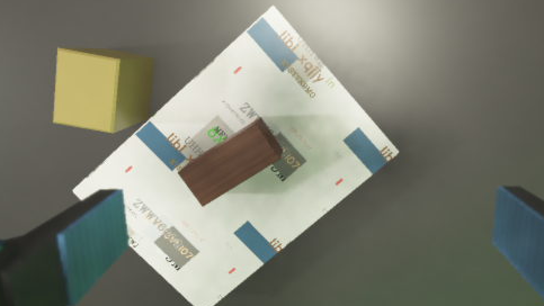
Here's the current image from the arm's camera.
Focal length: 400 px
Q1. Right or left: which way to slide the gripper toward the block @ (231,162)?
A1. Left

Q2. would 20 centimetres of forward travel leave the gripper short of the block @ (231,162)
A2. Nope

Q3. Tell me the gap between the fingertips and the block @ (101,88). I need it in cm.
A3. 20.1 centimetres

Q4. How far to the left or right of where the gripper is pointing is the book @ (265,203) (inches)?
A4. Left 1.4 inches

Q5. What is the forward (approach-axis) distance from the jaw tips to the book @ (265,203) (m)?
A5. 0.179 metres

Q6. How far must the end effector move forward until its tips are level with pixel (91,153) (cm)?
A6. 20.7 centimetres

